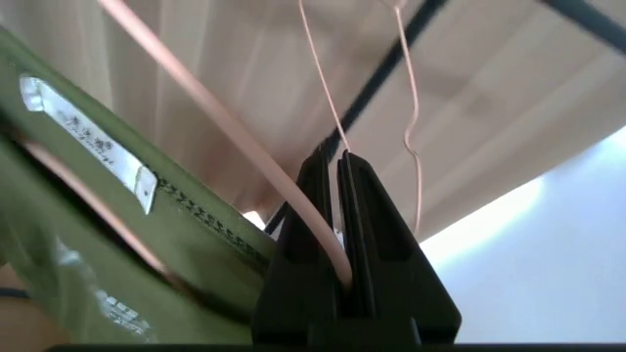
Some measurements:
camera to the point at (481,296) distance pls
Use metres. 0.971 metres
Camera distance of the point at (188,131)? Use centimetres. 85.2 centimetres
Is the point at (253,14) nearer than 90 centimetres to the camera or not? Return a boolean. true
